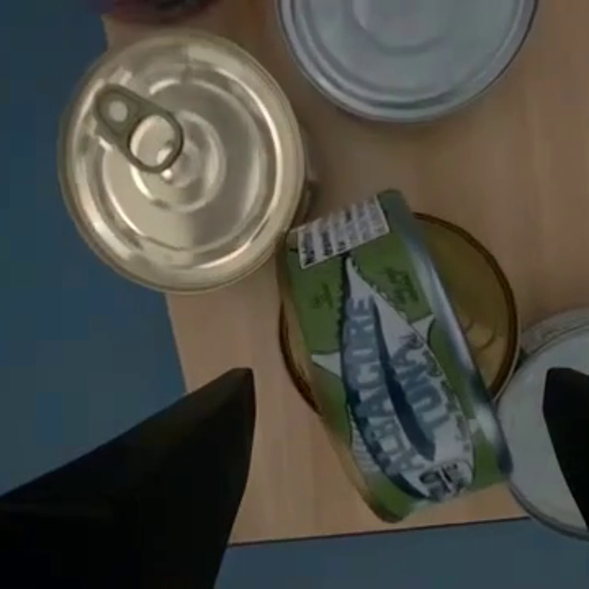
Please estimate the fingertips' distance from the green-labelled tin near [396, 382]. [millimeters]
2 millimeters
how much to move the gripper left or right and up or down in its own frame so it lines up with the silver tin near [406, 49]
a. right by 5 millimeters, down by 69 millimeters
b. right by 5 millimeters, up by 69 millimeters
b.
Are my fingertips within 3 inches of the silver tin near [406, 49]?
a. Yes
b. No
b.
